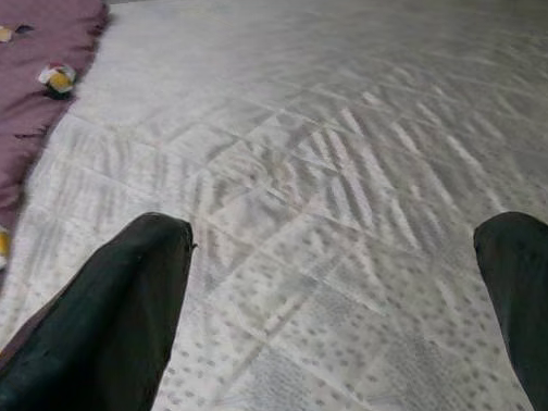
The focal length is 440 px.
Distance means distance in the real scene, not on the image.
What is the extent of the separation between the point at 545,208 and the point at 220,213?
420mm

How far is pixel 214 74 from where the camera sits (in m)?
0.887

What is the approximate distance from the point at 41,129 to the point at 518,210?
74.2 cm

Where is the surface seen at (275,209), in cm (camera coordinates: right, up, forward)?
(0.3, -0.5, 58.9)

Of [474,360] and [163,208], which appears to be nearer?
[474,360]

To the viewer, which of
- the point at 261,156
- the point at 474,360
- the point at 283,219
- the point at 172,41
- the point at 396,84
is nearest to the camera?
the point at 474,360

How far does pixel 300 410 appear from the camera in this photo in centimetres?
39.6

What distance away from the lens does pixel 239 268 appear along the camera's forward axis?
52.1cm

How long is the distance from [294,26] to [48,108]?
1.828ft

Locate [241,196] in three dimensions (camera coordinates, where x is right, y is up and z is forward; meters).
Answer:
(-0.043, 0.013, 0.613)

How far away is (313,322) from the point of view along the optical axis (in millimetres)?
460

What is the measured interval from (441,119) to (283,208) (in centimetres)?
32.6

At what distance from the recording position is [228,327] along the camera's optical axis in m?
0.465

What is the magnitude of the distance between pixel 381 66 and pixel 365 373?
2.072 feet

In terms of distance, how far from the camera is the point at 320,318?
1.516ft

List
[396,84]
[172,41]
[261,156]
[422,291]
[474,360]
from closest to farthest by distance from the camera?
[474,360] → [422,291] → [261,156] → [396,84] → [172,41]

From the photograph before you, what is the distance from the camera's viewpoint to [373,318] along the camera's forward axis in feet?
1.494

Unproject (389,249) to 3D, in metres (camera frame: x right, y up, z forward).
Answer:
(0.137, -0.052, 0.520)

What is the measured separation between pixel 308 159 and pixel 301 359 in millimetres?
319

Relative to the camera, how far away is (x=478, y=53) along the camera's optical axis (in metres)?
0.873

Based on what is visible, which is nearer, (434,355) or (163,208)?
(434,355)

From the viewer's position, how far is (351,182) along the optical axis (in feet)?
2.014

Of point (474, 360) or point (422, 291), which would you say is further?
point (422, 291)
